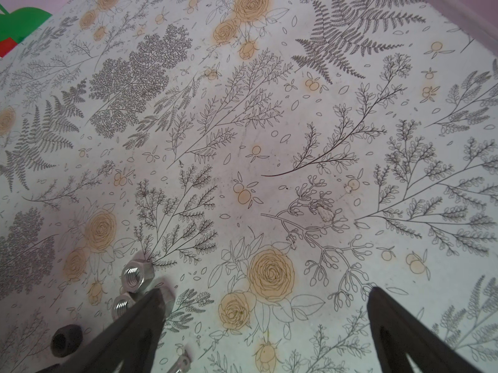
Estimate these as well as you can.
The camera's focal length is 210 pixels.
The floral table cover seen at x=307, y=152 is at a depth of 7 in.
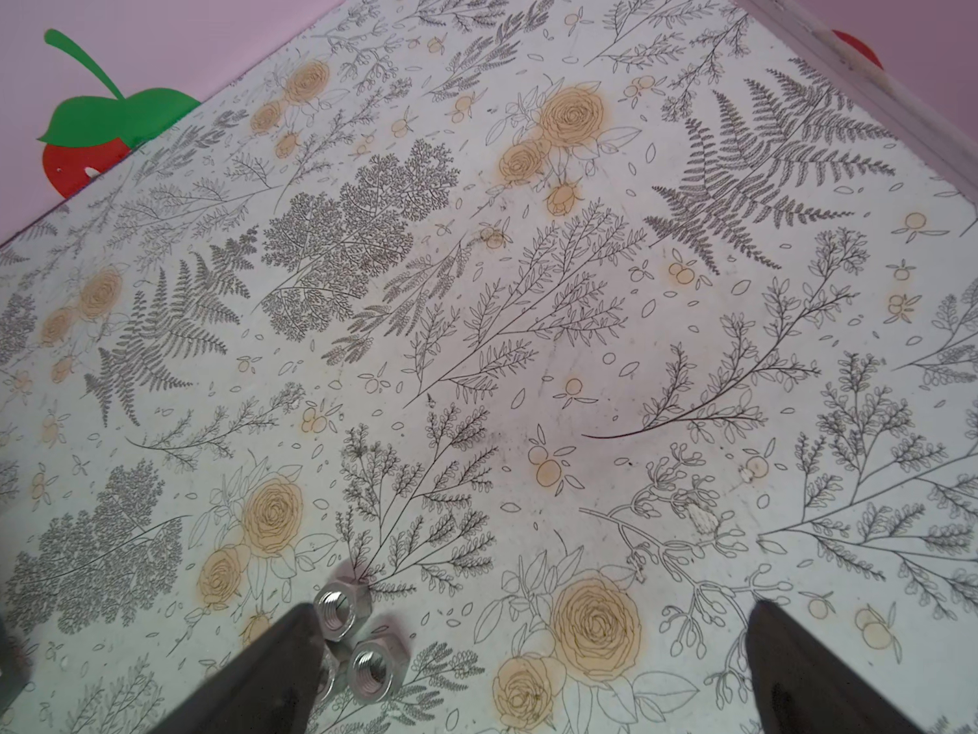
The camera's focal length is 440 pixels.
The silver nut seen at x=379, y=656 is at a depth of 8 in.
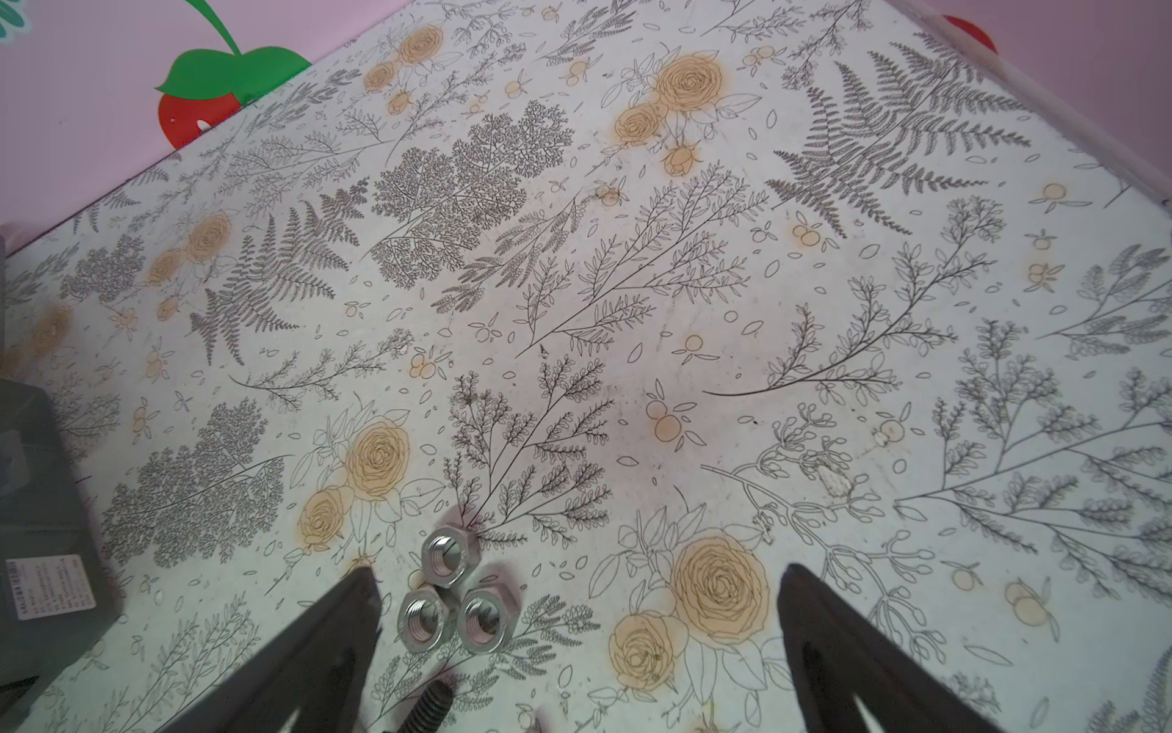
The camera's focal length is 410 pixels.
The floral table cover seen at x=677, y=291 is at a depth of 9 in.
